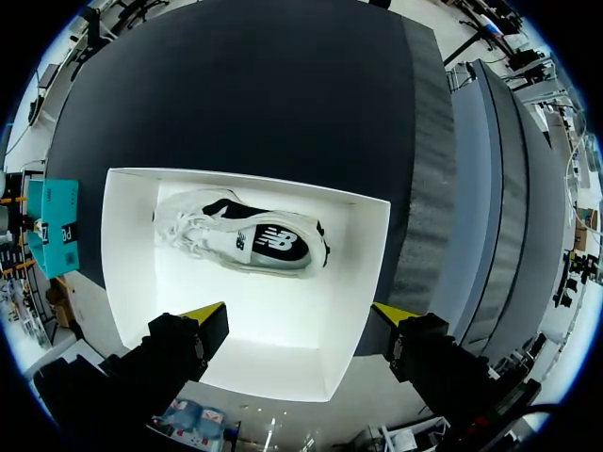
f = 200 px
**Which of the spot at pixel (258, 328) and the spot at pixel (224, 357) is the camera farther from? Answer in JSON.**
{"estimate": "spot at pixel (258, 328)"}

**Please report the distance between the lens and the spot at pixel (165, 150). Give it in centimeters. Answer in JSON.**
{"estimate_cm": 30.8}

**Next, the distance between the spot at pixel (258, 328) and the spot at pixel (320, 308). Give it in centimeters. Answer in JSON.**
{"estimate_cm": 12.7}

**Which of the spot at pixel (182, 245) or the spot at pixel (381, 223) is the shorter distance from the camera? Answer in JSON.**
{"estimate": "spot at pixel (381, 223)"}

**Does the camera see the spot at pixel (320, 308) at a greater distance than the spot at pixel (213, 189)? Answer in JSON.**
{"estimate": true}

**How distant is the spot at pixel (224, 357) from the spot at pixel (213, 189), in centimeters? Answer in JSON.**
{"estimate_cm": 29.9}

